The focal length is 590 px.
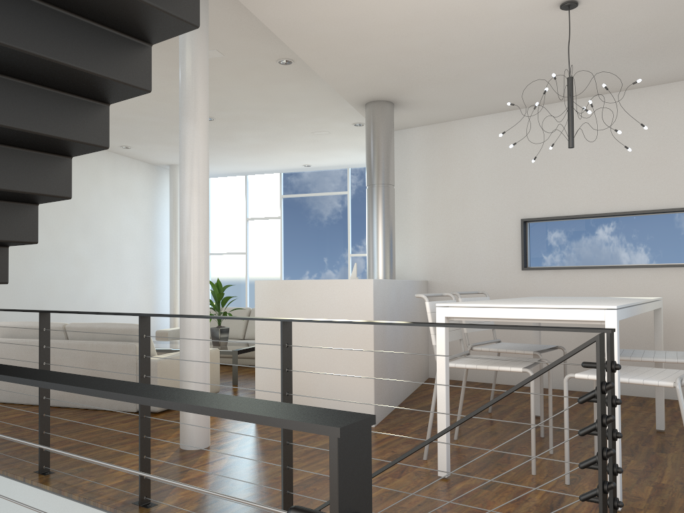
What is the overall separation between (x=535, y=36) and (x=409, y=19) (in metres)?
0.77

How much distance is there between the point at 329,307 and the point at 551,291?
6.59ft

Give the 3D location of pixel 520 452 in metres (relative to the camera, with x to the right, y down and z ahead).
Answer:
(0.85, 0.87, 2.84)

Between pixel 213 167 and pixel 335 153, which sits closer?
pixel 335 153

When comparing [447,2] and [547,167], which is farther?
[547,167]

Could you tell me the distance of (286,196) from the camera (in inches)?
330

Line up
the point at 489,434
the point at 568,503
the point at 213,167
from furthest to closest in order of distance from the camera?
1. the point at 213,167
2. the point at 489,434
3. the point at 568,503

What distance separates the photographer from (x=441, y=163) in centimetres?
510

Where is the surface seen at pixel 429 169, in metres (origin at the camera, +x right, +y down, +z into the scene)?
(0.76, -0.89, 5.16)

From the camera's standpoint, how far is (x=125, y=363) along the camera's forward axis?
151 inches

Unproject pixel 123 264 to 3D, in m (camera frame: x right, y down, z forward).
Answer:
(-2.65, -0.09, 7.18)

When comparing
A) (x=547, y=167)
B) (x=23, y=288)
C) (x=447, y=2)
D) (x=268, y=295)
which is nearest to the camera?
(x=447, y=2)

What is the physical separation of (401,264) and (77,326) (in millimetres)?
2688

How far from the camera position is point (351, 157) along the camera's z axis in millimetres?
7397

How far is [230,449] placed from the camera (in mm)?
2928

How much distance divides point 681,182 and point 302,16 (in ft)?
9.28

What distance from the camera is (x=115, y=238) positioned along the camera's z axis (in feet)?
23.2

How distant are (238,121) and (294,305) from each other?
286 cm

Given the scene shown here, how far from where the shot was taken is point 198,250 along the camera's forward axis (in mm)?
2962

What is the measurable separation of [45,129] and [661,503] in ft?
8.39

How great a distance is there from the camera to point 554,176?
456 centimetres

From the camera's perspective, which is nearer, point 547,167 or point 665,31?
point 665,31

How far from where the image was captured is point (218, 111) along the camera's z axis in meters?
5.42
